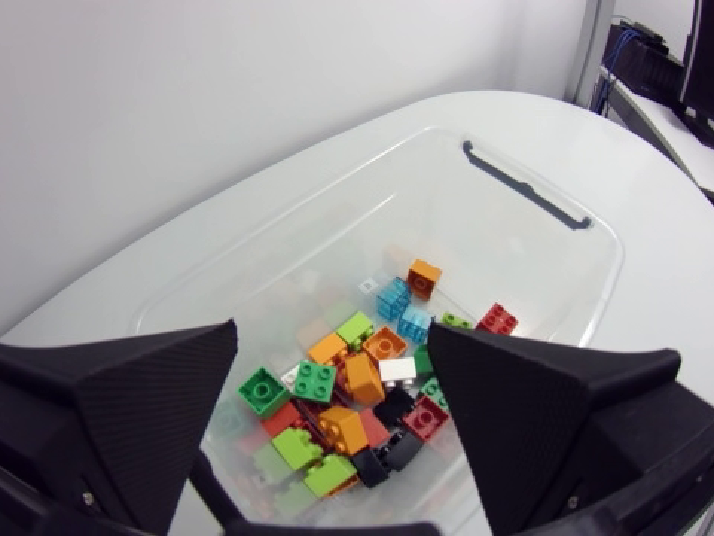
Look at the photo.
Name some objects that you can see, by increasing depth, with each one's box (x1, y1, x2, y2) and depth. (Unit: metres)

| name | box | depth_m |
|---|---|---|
| lime green toy brick | [305, 454, 357, 497] | 0.204 |
| lime green toy brick | [272, 427, 323, 470] | 0.220 |
| orange toy brick | [318, 406, 367, 456] | 0.226 |
| green toy brick | [274, 481, 318, 520] | 0.236 |
| orange toy brick | [345, 353, 385, 405] | 0.240 |
| clear plastic bin | [134, 128, 623, 533] | 0.247 |
| red toy brick | [402, 396, 449, 441] | 0.257 |
| green toy brick | [238, 368, 290, 418] | 0.259 |
| green toy brick | [292, 360, 336, 403] | 0.265 |
| green toy brick | [421, 377, 449, 411] | 0.273 |
| green toy brick | [414, 344, 433, 378] | 0.285 |
| orange toy brick | [308, 332, 348, 365] | 0.296 |
| orange toy brick | [361, 326, 408, 362] | 0.304 |
| translucent blue toy brick | [397, 305, 431, 344] | 0.306 |
| lime green toy brick | [336, 311, 373, 351] | 0.307 |
| translucent blue toy brick | [376, 277, 411, 322] | 0.322 |
| orange toy brick | [406, 259, 442, 299] | 0.337 |

